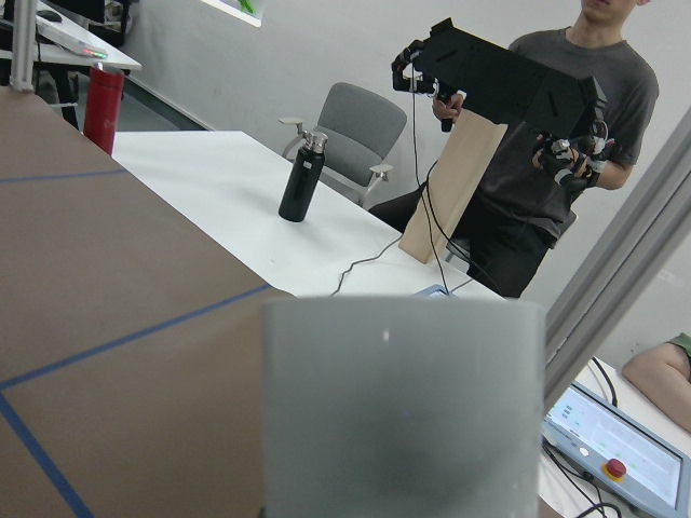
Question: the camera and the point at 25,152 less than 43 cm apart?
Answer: no

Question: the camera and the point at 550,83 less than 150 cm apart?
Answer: yes

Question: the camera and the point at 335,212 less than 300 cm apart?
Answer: yes

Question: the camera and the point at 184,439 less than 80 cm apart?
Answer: yes

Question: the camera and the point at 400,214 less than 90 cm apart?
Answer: no

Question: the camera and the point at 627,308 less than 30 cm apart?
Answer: no

